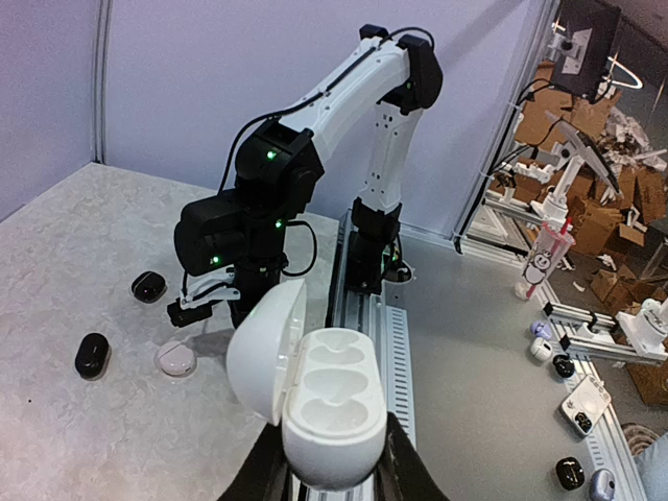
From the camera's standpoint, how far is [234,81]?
29.39 inches

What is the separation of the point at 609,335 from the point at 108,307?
1.096 metres

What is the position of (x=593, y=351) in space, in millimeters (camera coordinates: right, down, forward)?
(594, 239, 630)

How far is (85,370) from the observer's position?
348 mm

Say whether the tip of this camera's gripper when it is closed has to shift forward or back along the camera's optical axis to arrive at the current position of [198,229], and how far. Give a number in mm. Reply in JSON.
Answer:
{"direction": "forward", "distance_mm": 210}

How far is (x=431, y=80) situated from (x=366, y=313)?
0.381 m

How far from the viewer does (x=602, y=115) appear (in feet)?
9.452

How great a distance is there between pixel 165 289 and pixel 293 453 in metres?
0.522

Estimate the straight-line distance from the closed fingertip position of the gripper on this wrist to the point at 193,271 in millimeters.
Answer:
275

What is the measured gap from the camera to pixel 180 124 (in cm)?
81.1

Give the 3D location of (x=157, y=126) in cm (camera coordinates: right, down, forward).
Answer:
(-45.5, -31.0, 81.6)

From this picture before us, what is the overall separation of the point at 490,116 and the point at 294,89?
1.480 feet

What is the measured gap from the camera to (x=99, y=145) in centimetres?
84.1

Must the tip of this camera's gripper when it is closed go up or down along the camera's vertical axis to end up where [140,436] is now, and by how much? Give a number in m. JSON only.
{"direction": "down", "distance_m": 0.164}

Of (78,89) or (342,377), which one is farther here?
(78,89)

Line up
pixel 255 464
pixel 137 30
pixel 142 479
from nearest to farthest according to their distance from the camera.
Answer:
1. pixel 255 464
2. pixel 142 479
3. pixel 137 30

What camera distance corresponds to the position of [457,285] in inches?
28.90

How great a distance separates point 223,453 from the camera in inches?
13.35

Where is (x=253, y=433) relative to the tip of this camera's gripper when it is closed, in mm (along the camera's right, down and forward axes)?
(-92, 168, 278)

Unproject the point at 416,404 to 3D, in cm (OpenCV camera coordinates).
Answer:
(12.0, 22.3, 45.6)

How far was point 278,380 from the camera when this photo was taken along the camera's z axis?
0.238ft

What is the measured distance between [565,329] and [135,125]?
1195 millimetres

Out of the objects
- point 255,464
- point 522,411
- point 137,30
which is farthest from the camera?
point 137,30

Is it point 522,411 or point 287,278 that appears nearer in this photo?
point 522,411

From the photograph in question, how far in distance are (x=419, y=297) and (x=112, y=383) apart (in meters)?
0.541

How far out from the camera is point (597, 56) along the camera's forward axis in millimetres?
494

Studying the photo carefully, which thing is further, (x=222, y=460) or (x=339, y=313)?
(x=339, y=313)
